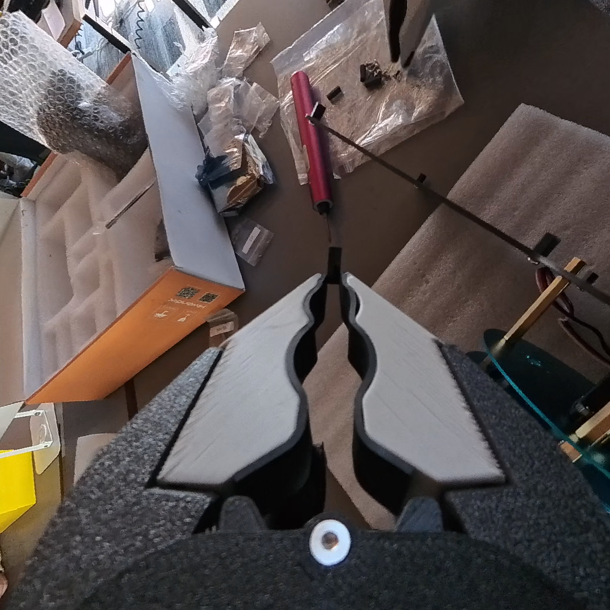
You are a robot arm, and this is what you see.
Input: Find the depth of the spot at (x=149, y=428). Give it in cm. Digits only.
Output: 7.5
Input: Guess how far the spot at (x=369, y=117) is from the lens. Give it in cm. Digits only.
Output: 33.5
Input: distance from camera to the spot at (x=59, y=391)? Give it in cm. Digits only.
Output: 44.4
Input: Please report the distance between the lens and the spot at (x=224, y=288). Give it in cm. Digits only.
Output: 36.8
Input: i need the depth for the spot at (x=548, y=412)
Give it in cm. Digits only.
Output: 12.0
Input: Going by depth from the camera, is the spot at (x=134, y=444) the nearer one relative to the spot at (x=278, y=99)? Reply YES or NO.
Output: YES
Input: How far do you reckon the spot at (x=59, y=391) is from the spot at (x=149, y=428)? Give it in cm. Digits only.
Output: 45.3
